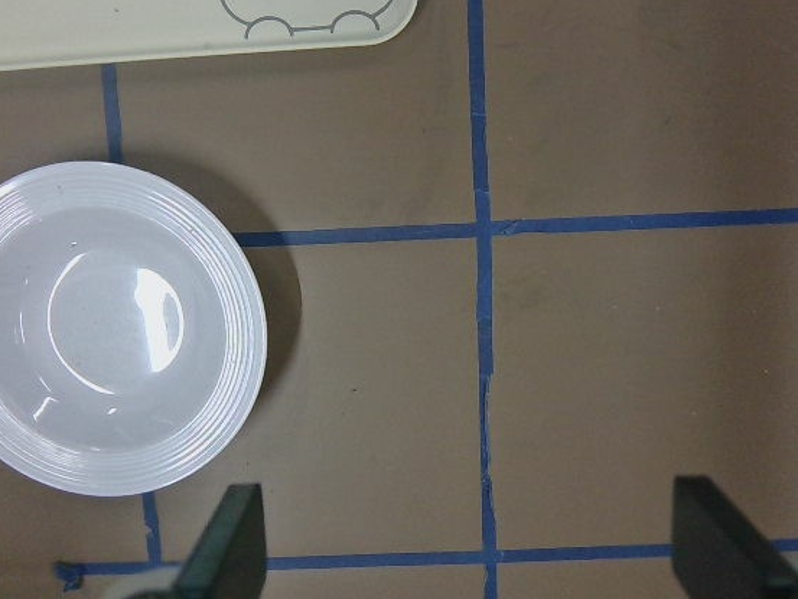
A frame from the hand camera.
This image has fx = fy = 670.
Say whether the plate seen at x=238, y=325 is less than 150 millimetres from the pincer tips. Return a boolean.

False

